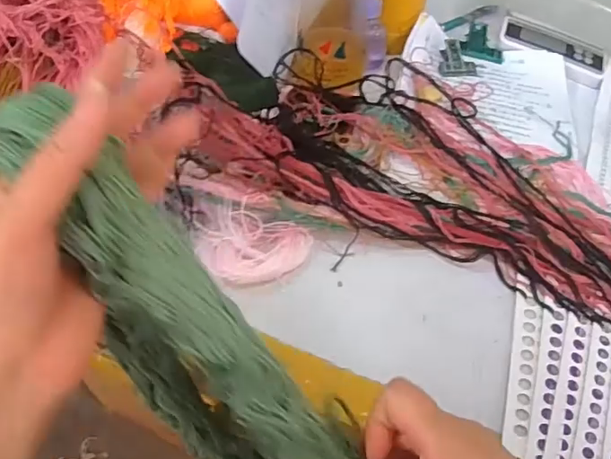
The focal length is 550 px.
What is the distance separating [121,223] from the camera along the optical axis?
225 mm

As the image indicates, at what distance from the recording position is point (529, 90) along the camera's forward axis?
0.625 metres

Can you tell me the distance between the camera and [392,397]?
28.9cm

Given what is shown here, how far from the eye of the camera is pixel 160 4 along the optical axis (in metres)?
0.464

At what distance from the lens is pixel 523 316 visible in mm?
439

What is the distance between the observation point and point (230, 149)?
467mm

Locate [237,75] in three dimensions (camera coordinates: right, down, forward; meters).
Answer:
(-0.068, -0.157, 0.543)

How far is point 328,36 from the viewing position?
56.2 centimetres

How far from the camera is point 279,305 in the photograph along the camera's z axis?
44.4 centimetres

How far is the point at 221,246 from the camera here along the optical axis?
0.466 meters
